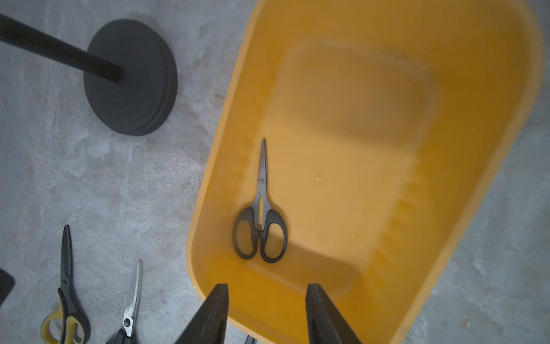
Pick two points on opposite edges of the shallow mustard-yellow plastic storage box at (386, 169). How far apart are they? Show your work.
Physical size ≈ 16.8 cm
Endpoints: (219, 122), (482, 197)
Size in the image = √((482 - 219)² + (197 - 122)²) = 273 px
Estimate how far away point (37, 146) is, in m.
0.278
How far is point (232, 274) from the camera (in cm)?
19.9
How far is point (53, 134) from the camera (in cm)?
27.0
